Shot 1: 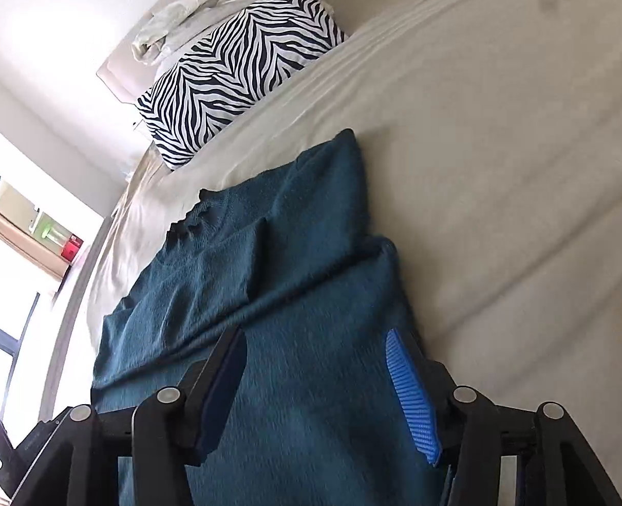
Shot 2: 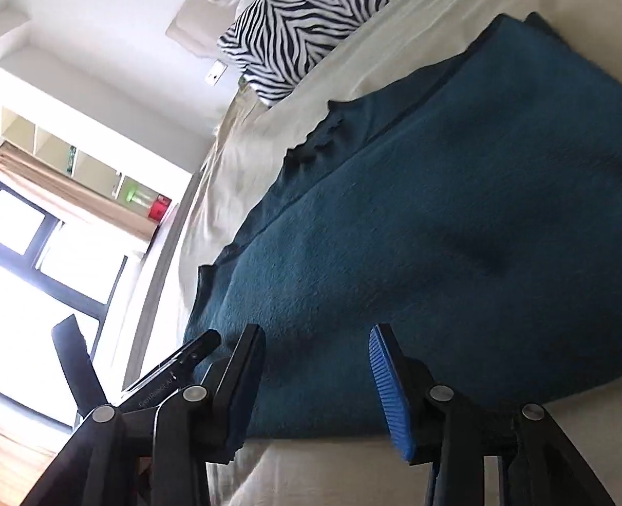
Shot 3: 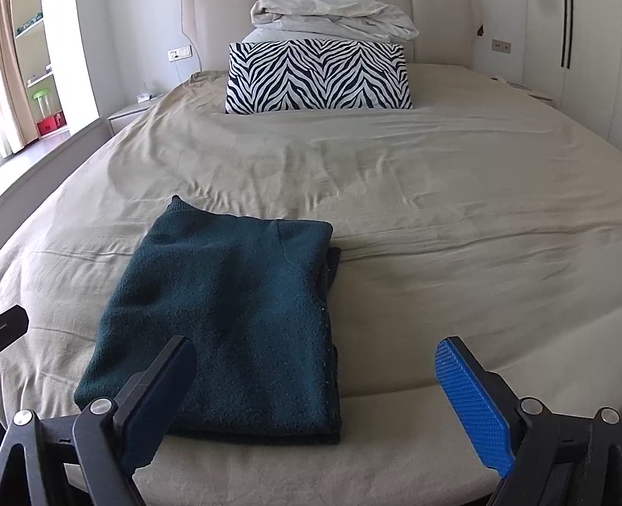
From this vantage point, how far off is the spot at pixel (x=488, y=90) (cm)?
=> ~109.6 cm
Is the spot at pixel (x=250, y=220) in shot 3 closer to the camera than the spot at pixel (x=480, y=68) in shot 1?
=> No
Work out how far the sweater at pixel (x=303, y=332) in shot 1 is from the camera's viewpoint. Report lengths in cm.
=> ~21.8 cm
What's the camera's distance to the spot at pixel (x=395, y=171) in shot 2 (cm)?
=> ~22.1 cm
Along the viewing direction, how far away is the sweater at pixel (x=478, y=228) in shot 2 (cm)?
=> ~14.4 cm
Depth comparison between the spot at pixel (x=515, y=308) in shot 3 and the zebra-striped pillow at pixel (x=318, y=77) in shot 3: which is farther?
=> The zebra-striped pillow at pixel (x=318, y=77) in shot 3
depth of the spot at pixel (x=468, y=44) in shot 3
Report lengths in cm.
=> ~160.5 cm
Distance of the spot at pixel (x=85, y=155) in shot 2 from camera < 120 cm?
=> No
